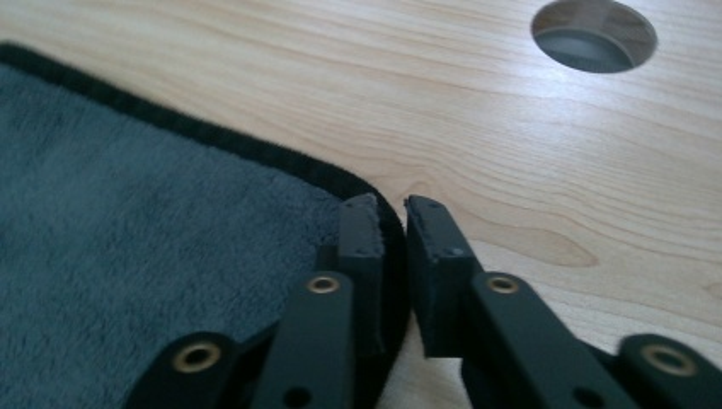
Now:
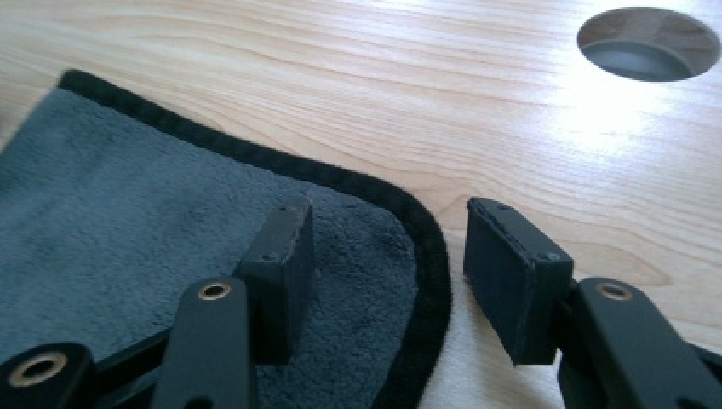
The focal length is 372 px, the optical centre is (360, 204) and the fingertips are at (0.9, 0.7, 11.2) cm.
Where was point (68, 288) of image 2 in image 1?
[25, 277]
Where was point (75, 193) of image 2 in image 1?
[24, 177]
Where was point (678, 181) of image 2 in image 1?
[610, 170]
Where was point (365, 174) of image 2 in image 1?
[330, 164]
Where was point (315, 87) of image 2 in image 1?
[274, 68]
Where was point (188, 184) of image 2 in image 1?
[150, 168]
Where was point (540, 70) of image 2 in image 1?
[495, 57]
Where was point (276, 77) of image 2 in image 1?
[234, 55]
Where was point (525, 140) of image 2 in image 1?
[478, 128]
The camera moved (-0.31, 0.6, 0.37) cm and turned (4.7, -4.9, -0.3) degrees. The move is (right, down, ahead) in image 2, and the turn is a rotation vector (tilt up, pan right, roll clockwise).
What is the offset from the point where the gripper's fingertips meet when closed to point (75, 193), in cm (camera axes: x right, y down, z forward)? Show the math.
Same point in image 1: (24, 177)
Lens distortion: small
With the camera's turn undone = (24, 177) rotated by (-4.7, 4.9, 0.3) degrees = (79, 207)
Shift in y = 207 - 193 = 14 px
Pixels from centre = 207 - 204 = 3 px
Depth = (focal length * move down - pixels from centre * move ahead) / shift = (372 * 0.6 - 3 * 0.37) / 14 = (223.2 - 1.11) / 14 = 222.09 / 14 = 15.9 cm
Right of the camera = (x - centre x) * depth / focal length = (75 - 360) * 15.9 / 372 = -12.2 cm
Down from the camera = (y - centre y) * depth / focal length = (193 - 204) * 15.9 / 372 = -0.5 cm
Offset = (right, down, depth) - fingertips = (-12.2, -0.5, 15.9) - (0.9, 0.7, 11.2) = (-13.1, -1.2, 4.7) cm
Would the fingertips close on that exact spot? no
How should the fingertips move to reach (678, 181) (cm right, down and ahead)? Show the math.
Same point in image 1: (610, 170)
Lens distortion: small
With the camera's turn undone = (610, 170) rotated by (-4.7, 4.9, 0.3) degrees = (658, 201)
Shift in x = 658 - 678 = -20 px
Pixels from centre = 658 - 360 = 298 px
Depth = (focal length * move right - pixels from centre * move ahead) / shift = (372 * (-0.31) - 298 * 0.37) / (-20) = (-115.32 - 110.26) / (-20) = -225.58 / (-20) = 11.3 cm
Right of the camera = (x - centre x) * depth / focal length = (678 - 360) * 11.3 / 372 = 9.7 cm
Down from the camera = (y - centre y) * depth / focal length = (181 - 204) * 11.3 / 372 = -0.7 cm
Offset = (right, down, depth) - fingertips = (9.7, -0.7, 11.3) - (0.9, 0.7, 11.2) = (8.8, -1.4, 0.1) cm
Would the fingertips close on that exact spot? no
